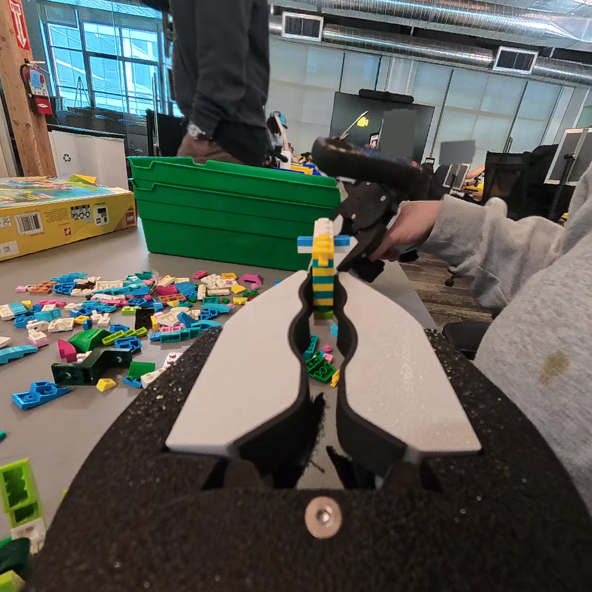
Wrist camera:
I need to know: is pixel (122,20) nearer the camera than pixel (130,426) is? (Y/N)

N

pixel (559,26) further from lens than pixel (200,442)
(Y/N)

Y

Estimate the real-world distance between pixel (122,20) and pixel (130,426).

Roughly 6595 mm

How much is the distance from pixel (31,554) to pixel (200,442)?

Roughly 107 mm

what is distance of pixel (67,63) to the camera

Roughly 4914 mm

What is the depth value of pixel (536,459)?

Roughly 57 mm

